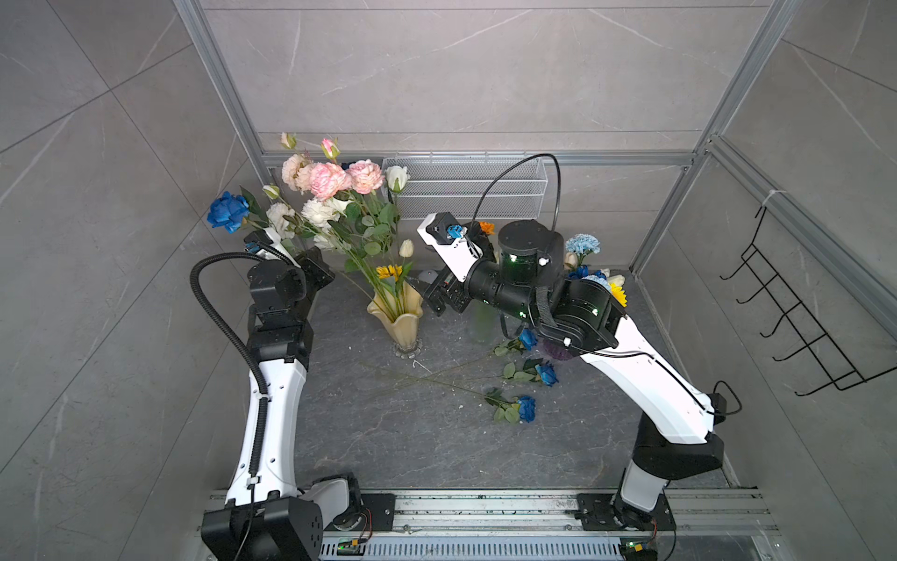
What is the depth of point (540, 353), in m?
1.016
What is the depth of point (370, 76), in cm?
79.5
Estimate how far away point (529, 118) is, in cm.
86.6
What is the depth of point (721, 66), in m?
0.786
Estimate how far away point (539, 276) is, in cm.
38.4
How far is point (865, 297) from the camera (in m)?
0.547
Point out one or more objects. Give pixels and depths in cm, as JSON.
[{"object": "blue rose", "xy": [521, 408], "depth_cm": 86.3}, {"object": "black wire hook rack", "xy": [843, 374], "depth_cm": 59.1}]
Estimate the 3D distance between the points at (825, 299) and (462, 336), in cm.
80.3
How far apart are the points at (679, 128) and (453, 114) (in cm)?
59.1
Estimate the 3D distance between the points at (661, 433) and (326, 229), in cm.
71.7
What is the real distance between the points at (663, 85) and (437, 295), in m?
0.803
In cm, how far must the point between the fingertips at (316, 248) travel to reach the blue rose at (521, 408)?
61.5
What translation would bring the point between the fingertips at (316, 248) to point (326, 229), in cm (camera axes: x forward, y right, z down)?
5.3, 0.0, -4.9
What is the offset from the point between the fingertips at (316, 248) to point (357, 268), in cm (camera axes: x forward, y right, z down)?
10.2, 5.5, 3.2
